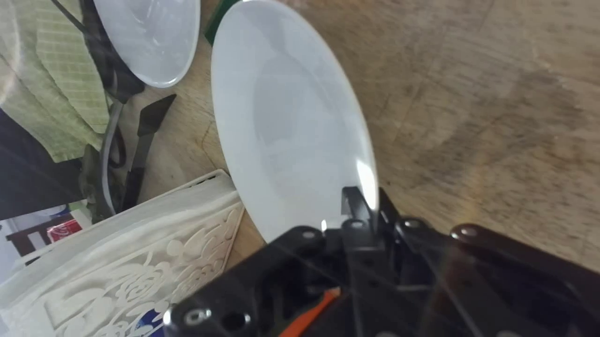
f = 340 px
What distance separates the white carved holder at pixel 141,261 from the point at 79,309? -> 4.5 centimeters
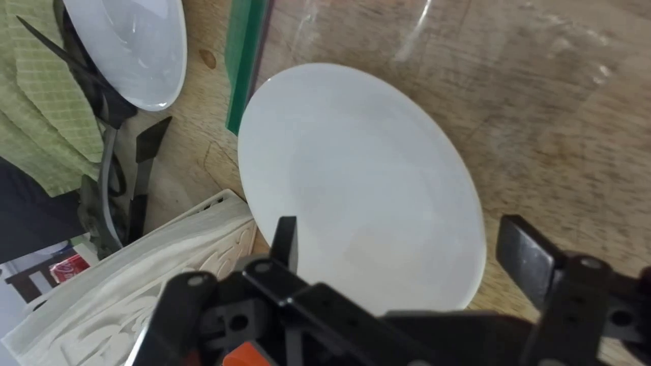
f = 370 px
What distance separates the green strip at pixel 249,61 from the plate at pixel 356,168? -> 9.8 centimeters
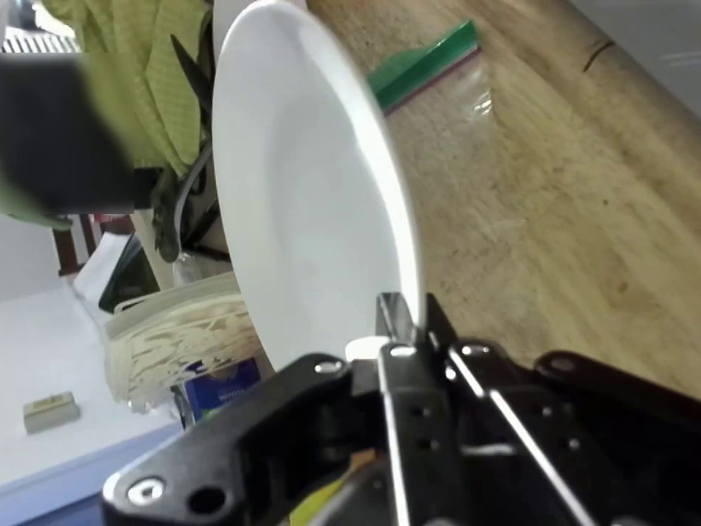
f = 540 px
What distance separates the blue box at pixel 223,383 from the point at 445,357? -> 50.5 centimeters
